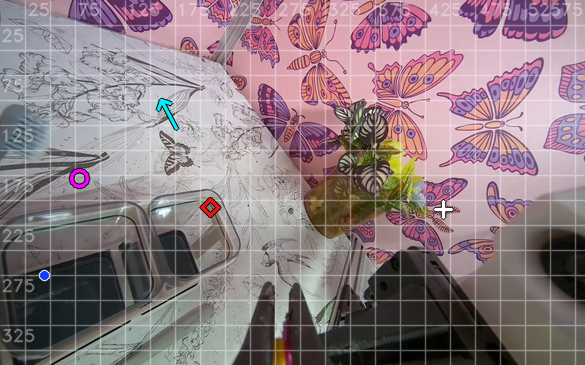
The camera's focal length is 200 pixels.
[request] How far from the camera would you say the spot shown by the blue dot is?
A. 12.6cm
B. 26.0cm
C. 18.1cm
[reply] C
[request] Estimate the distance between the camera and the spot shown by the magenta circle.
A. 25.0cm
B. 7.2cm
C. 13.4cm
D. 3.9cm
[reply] A
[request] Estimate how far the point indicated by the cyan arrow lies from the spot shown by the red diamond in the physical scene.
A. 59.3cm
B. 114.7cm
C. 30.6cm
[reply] C
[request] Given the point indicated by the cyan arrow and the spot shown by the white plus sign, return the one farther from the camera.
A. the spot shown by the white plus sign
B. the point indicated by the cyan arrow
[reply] A
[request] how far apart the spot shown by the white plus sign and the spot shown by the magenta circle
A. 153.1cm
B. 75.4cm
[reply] B
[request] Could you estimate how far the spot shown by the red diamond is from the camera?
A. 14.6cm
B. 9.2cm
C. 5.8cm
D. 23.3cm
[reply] D
